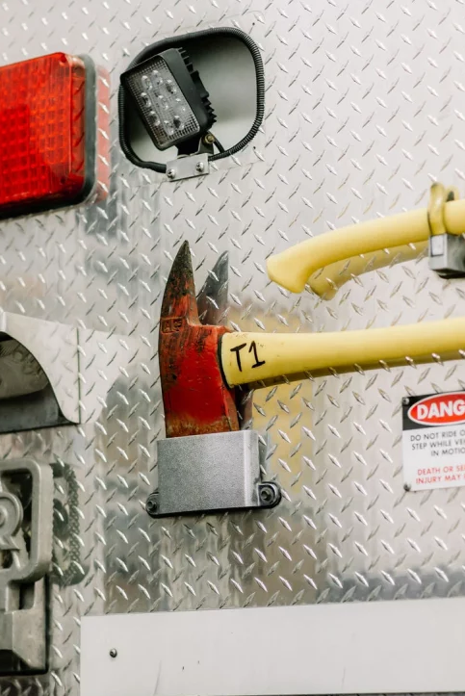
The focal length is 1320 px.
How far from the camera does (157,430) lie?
2644 mm

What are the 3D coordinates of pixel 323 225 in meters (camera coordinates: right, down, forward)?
(0.17, -0.23, 2.54)

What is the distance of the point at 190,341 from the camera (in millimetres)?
2557

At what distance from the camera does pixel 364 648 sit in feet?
7.65

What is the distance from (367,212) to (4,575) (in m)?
1.03

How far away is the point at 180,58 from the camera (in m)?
2.70

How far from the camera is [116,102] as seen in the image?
284 cm

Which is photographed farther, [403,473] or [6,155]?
[6,155]

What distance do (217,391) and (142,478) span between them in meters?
0.26

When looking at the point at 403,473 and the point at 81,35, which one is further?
the point at 81,35

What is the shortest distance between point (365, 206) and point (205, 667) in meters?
0.92

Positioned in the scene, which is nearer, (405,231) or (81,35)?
(405,231)

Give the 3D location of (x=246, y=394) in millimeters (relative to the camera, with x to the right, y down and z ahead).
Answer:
(28, 89, 2550)

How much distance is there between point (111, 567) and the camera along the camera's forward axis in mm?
2635

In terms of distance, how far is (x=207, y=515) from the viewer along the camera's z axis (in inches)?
100

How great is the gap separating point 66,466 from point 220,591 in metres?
0.44

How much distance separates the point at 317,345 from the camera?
243 cm

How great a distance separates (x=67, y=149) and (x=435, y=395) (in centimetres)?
97

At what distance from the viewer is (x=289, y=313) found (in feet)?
8.33

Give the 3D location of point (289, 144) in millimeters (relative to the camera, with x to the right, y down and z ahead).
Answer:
(112, -401, 2620)

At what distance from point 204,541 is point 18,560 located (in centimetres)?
41
